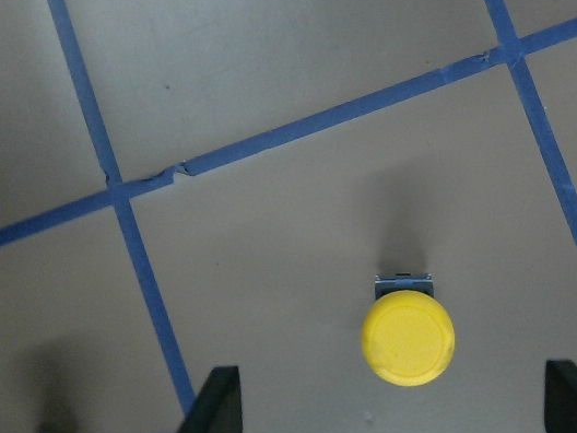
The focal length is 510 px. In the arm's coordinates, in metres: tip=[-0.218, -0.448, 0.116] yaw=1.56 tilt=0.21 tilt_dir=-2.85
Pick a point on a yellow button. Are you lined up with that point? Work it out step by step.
Yellow button: at (407, 330)
Spot straight below the gripper: (389, 334)
Error right in the image ≈ 0.008 m
Error up in the image ≈ 0.001 m
Image right, in the arm's axes = (cos(yaw), sin(yaw)) = (cos(1.56), sin(1.56)) = (0.011, 1.000)
Image up, in the arm's axes = (-sin(yaw), cos(yaw)) = (-1.000, 0.011)
Move = error right × image right + error up × image up = 0.008 × (0.011, 1.000) + 0.001 × (-1.000, 0.011) = (-0.001, 0.008) m
Target = tip + move = (-0.218, -0.448) + (-0.001, 0.008) = (-0.219, -0.440) m
Distance to move = √((-0.001)² + 0.008²) = 0.008 m
Lined up (within 0.02 m)? 0.008 < 0.02, so yes
